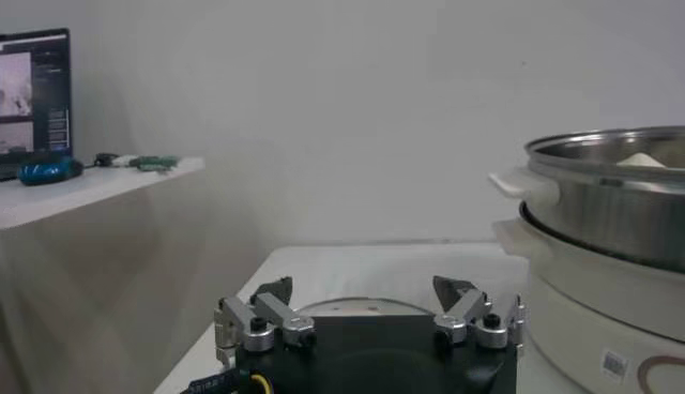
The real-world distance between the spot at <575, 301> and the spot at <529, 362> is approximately 3.7 inches.
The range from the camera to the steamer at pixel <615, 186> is 10.3 inches.
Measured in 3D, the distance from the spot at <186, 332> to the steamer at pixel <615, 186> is 36.1 inches.
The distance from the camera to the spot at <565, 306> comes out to 12.8 inches.
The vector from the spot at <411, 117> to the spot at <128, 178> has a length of 18.5 inches.
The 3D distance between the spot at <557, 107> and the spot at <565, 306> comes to 16.4 inches.
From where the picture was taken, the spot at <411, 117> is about 25.7 inches away.
